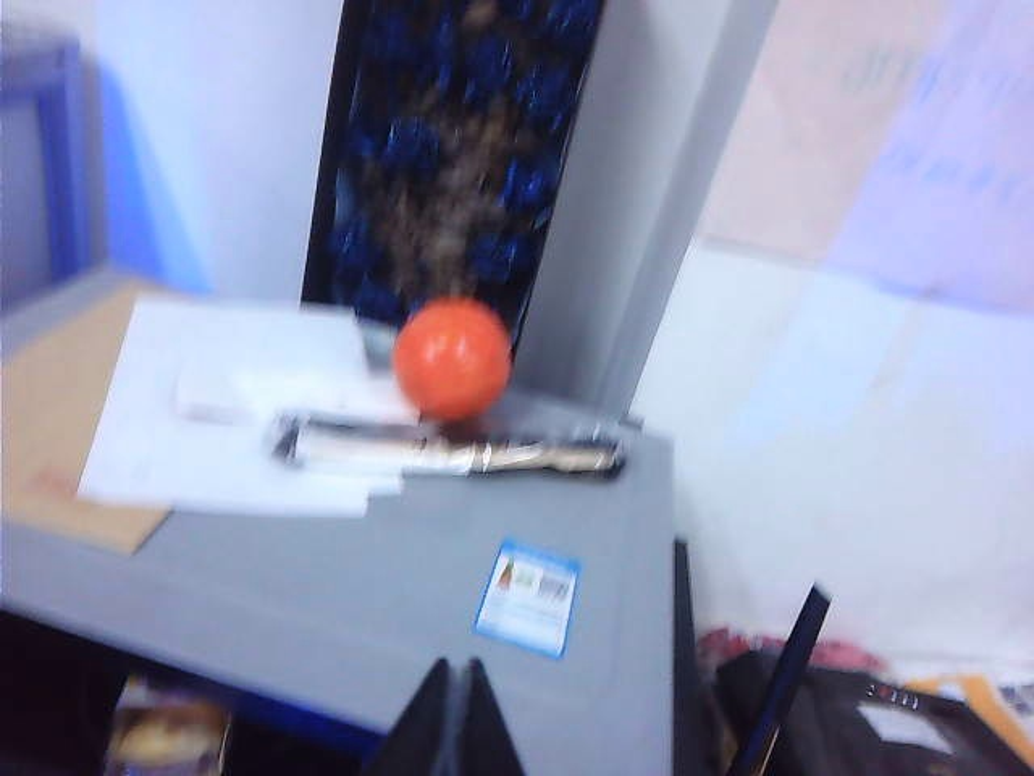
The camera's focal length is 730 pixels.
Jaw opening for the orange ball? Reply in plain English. The width of the orange ball is 74 millimeters.
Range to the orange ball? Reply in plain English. The distance from the camera to the orange ball is 449 millimeters.
